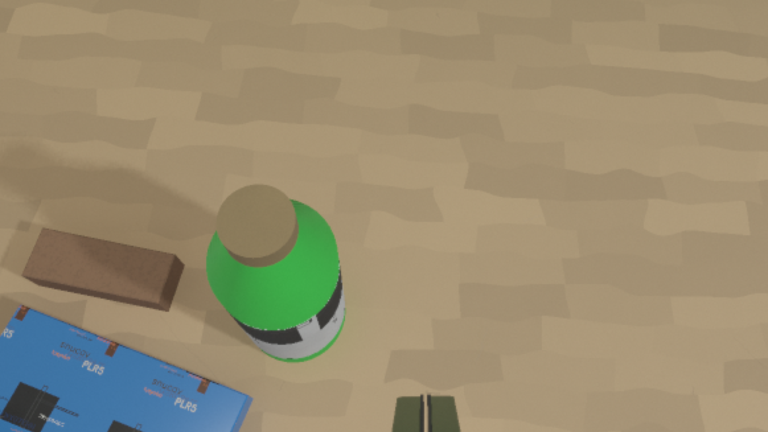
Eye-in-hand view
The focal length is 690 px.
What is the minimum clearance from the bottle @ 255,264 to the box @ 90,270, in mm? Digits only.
44
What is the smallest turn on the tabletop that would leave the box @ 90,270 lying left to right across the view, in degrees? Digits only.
12
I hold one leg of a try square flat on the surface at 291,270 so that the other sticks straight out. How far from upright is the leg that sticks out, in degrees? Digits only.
64
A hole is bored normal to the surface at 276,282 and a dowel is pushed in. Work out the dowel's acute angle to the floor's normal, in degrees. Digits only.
64
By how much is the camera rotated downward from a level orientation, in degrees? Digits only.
70
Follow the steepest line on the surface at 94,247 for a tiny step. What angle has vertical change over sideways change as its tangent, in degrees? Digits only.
1
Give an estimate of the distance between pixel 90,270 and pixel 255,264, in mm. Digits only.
177
